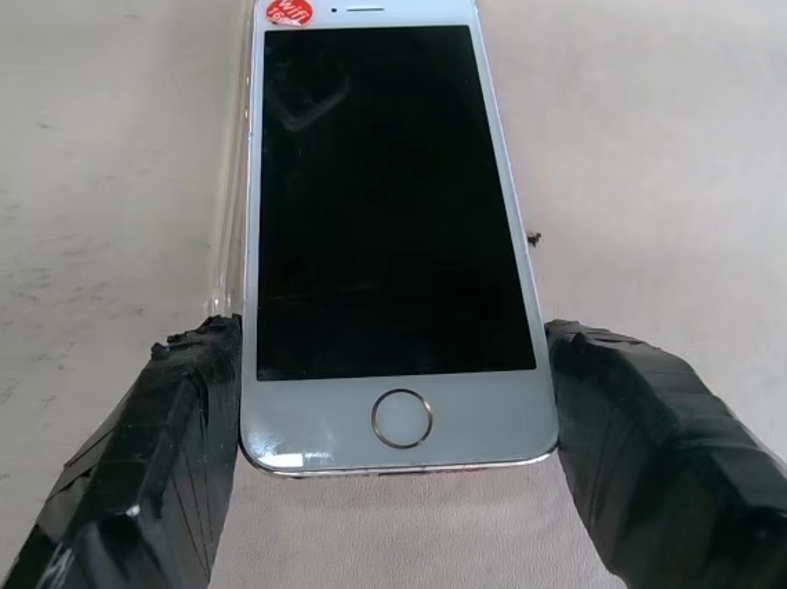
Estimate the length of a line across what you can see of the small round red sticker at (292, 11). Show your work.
Actual size ≈ 1.2 cm
Endpoints: (265, 11), (312, 11)
Size in the image = 312 − 265 = 47 px
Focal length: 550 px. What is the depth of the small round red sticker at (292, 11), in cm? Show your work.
Distance from the camera = focal length × actual size / size in the image = 550 × 1.2 / 47 = 14.0 cm
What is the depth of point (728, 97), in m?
0.153
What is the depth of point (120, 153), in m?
0.130
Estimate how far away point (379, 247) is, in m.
0.106
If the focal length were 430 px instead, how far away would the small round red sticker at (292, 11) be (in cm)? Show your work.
Distance from the camera = focal length × actual size / size in the image = 430 × 1.2 / 47 = 11.0 cm
